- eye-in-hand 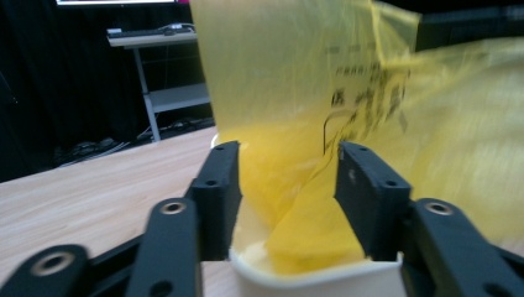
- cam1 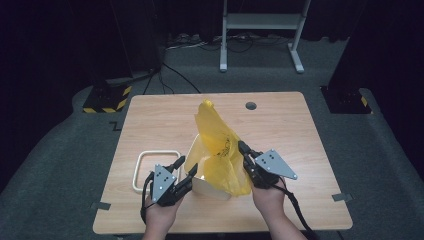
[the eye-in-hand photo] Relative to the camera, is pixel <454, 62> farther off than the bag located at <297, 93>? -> no
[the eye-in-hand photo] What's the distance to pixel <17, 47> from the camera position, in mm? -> 1516mm
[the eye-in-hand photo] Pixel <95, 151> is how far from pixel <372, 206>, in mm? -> 2111mm
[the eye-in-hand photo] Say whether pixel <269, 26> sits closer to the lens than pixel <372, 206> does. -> no
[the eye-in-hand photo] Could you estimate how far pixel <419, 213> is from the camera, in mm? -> 66mm
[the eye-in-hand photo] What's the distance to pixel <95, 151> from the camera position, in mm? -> 1830mm
